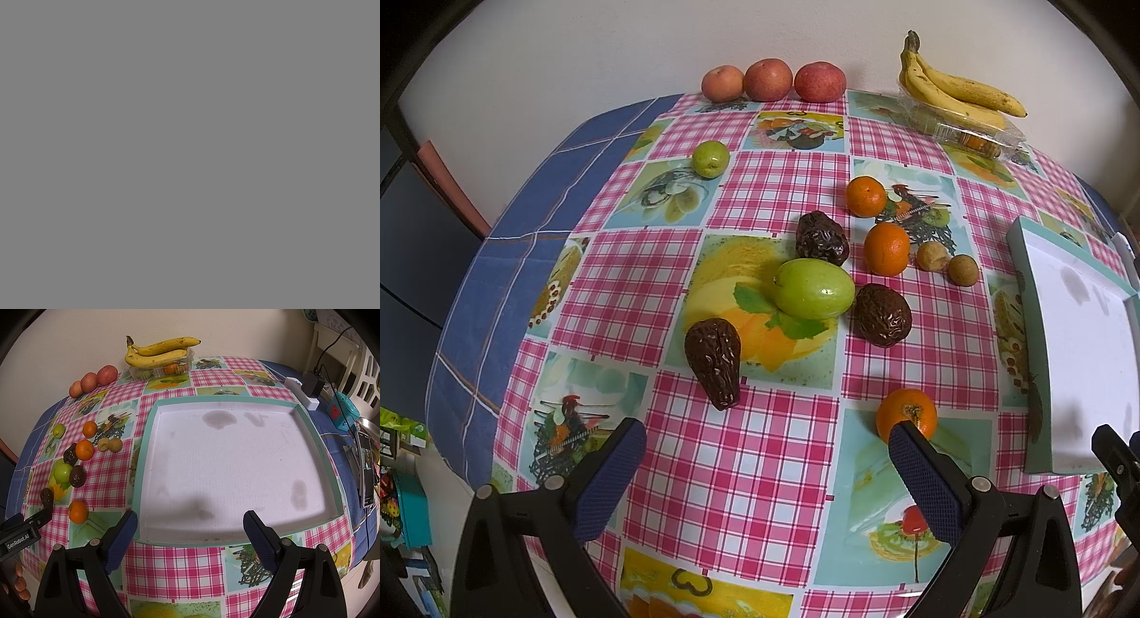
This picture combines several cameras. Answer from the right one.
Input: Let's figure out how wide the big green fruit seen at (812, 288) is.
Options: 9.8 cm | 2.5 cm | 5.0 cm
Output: 5.0 cm
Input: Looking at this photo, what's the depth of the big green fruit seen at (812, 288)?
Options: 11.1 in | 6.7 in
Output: 6.7 in
